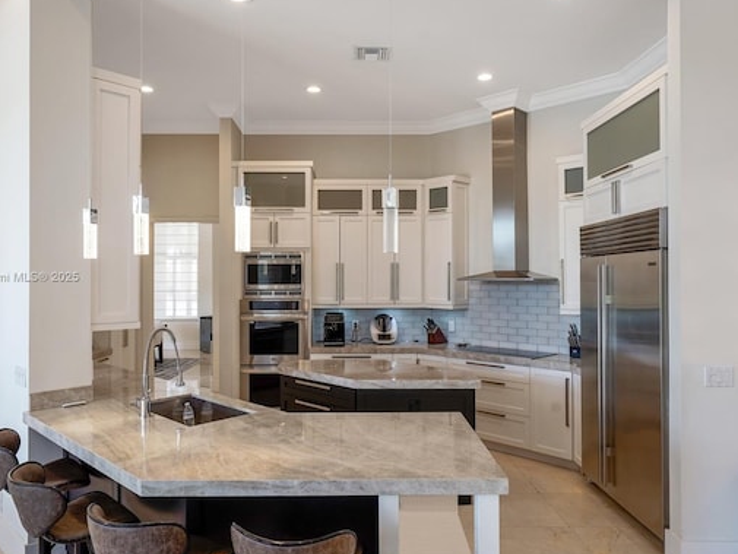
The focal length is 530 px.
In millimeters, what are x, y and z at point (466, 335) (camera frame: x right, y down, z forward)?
(1049, 629, 5699)

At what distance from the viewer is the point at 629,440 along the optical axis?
338 cm

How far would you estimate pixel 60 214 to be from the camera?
2.87 metres

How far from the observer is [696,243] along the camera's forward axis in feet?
9.66

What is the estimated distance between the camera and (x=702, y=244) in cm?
294

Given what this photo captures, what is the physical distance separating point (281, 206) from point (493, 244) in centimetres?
223

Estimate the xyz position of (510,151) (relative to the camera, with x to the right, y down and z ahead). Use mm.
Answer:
(1374, -1220, 5165)

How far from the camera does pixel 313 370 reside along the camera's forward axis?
148 inches

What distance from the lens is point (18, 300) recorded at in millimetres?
2809

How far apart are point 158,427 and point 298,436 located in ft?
2.23

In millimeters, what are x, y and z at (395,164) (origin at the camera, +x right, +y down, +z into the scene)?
(295, -1274, 5997)

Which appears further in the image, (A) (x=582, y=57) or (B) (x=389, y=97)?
(B) (x=389, y=97)

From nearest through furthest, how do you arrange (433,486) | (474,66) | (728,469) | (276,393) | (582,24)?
(433,486), (728,469), (582,24), (474,66), (276,393)

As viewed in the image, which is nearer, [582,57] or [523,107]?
[582,57]

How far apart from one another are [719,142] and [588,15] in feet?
4.22

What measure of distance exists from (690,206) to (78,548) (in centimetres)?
342

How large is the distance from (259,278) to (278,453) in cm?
365

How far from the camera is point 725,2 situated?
9.73ft

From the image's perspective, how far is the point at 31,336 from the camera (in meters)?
2.74

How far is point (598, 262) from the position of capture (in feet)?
12.3

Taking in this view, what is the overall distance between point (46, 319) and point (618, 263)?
11.3 feet

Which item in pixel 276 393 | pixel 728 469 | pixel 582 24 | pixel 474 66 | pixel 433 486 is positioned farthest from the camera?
pixel 276 393

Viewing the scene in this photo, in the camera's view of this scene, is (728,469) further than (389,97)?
No
